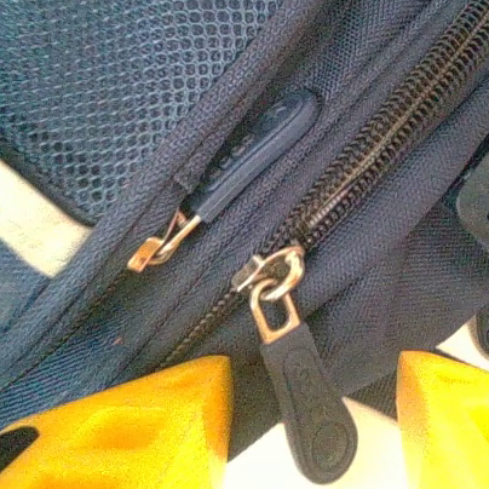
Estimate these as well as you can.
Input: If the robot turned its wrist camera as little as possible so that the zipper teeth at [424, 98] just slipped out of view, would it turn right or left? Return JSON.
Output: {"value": "left"}
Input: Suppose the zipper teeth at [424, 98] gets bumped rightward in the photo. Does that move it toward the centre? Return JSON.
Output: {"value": "no"}
